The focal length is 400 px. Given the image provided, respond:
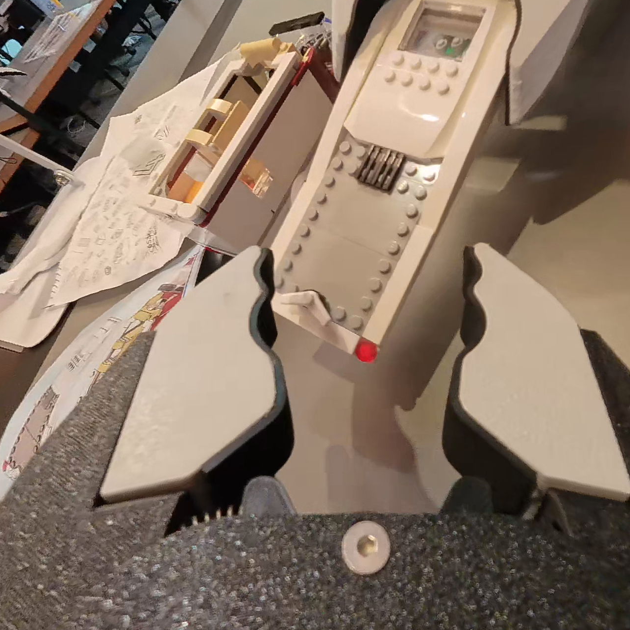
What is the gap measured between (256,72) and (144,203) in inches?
4.42

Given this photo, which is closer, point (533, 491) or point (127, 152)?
point (533, 491)

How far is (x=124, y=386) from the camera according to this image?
8.4 cm

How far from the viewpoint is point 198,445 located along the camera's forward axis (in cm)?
7.1

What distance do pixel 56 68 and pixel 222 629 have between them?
1.893m

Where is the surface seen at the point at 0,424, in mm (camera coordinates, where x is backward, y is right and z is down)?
(-367, -245, 83)

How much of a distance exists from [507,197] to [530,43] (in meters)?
0.077

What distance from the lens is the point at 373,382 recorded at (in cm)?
19.0

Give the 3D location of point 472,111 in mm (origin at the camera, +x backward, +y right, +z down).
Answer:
(-136, 60, -77)

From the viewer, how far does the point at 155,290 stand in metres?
0.281

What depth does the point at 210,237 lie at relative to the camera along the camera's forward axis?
231mm

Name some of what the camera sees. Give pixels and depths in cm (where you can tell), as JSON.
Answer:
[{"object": "illustrated booklet", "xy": [100, 357]}, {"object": "crumpled printed paper bag", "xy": [100, 208], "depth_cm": 41.4}, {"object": "red stud", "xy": [366, 351], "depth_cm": 15.0}]

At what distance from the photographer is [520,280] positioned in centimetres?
9.9

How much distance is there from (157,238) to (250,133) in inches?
5.28

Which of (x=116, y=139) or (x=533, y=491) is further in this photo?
(x=116, y=139)

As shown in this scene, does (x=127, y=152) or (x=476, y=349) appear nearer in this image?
(x=476, y=349)

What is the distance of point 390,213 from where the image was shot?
0.152 m

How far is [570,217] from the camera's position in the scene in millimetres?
161
